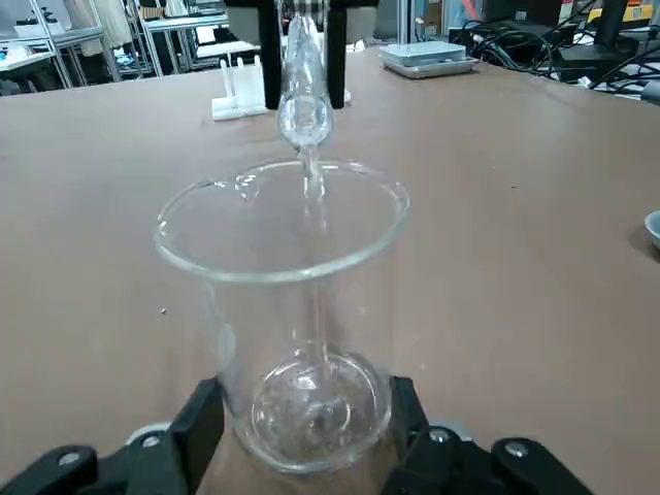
### What's the z-distance of the spot at pixel (297,105) from the camera?
Around 6.3 inches

### what is distance of the spot at pixel (520,64) to the camera
Around 30.3 inches

### Q: distance between the counter at (516,308) and the spot at pixel (325,274)?
Around 4.1 inches

